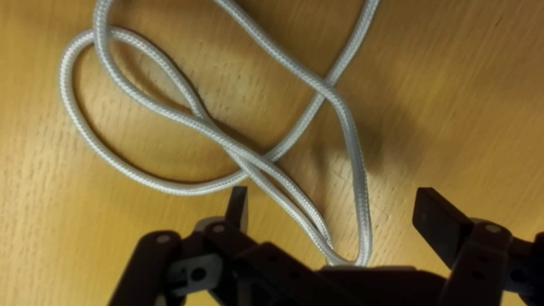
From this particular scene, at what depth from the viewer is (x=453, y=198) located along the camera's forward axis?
19.5cm

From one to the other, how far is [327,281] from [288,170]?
0.111 m

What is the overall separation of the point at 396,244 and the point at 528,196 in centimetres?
8.6

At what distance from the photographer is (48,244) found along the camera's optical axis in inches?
7.84

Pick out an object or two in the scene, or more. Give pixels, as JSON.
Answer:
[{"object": "white braided rope", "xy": [324, 88]}]

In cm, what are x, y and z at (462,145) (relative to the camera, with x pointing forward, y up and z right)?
(18.5, 0.5, 11.2)

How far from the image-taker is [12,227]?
0.639 ft

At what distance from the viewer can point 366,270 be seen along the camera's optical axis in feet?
0.317

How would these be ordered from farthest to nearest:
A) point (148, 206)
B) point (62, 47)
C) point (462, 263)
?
point (148, 206)
point (62, 47)
point (462, 263)

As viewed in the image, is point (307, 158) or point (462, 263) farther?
point (307, 158)

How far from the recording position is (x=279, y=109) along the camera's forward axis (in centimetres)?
17.6

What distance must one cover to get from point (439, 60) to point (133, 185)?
0.619 feet

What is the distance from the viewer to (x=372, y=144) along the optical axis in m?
0.184

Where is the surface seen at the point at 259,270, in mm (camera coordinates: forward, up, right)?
(86, -32, -4)

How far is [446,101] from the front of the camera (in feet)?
0.580

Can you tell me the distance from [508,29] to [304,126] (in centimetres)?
11.9

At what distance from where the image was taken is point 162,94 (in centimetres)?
17.2

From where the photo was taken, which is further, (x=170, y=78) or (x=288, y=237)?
(x=288, y=237)
